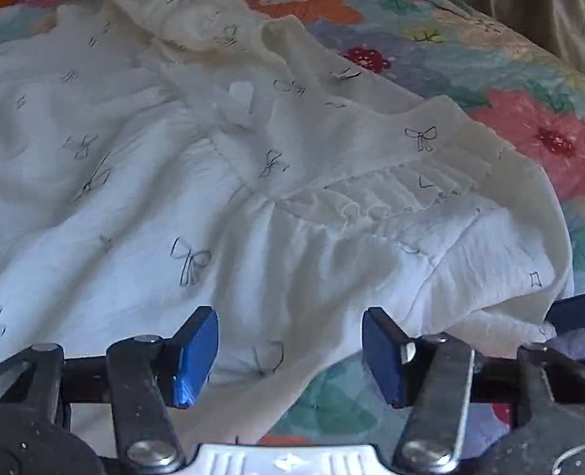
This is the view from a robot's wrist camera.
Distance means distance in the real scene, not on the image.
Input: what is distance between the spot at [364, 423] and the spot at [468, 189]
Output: Around 178 millimeters.
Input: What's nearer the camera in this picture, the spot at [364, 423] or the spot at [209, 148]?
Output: The spot at [364, 423].
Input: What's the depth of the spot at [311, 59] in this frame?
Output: Around 403 millimeters.
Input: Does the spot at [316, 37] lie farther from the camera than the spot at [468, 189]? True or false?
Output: True.
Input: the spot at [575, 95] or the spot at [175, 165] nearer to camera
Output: The spot at [175, 165].
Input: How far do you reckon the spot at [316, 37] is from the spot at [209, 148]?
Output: Around 223 millimeters.
